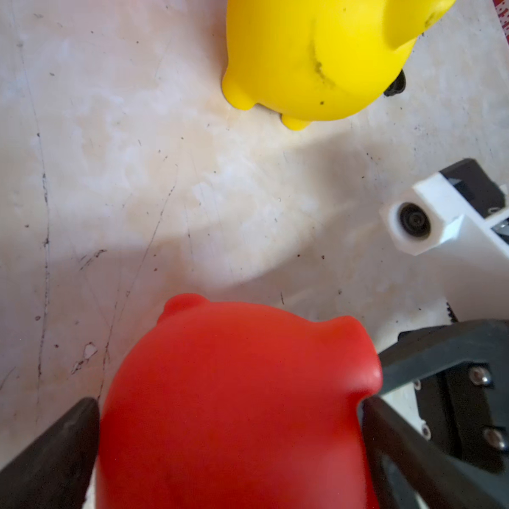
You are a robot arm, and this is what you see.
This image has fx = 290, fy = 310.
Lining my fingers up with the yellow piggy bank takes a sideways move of 47 mm right.
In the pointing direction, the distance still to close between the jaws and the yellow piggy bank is 112 mm.
